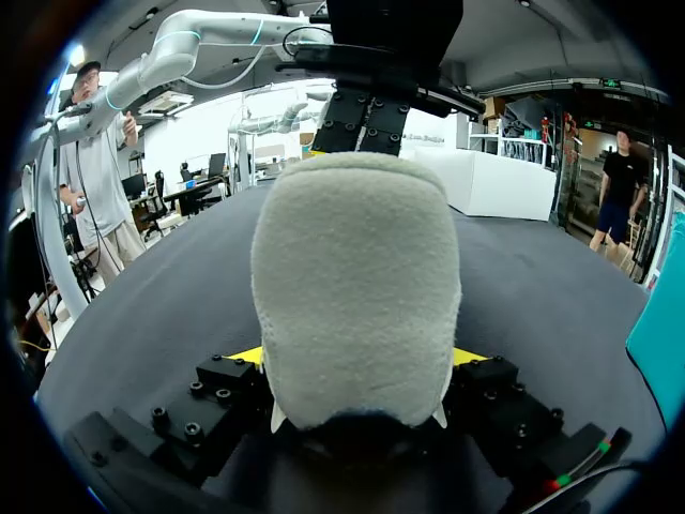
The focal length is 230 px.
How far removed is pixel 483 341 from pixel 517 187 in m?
0.442

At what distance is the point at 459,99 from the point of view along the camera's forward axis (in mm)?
102

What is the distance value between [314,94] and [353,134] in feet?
5.168

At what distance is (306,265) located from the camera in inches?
2.15

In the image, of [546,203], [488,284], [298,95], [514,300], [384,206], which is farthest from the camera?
[298,95]

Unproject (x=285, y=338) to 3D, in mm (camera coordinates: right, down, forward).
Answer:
(-20, 20, 56)

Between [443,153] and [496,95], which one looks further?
[496,95]

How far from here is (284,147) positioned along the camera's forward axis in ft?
12.711

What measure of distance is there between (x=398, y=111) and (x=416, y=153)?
0.658 meters

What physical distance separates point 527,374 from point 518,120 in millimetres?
3869

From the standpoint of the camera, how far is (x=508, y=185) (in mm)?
400

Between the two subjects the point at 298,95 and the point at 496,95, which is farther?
the point at 496,95

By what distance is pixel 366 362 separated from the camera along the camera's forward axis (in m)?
0.054

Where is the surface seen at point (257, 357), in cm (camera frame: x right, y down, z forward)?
(-4.7, 4.4, 9.1)

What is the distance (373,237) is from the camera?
5.4 cm

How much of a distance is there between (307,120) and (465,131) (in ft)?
12.062

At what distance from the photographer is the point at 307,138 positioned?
366.9 centimetres

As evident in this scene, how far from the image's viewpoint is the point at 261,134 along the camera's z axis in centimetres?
156.4

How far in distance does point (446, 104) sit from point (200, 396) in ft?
0.629

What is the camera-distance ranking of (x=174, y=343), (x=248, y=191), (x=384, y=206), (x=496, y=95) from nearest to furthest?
(x=384, y=206)
(x=174, y=343)
(x=248, y=191)
(x=496, y=95)

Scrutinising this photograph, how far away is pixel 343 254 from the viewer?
2.11 inches

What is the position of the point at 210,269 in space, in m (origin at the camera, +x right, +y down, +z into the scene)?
(-0.187, 0.007, 0.239)

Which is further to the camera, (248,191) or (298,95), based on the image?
(298,95)
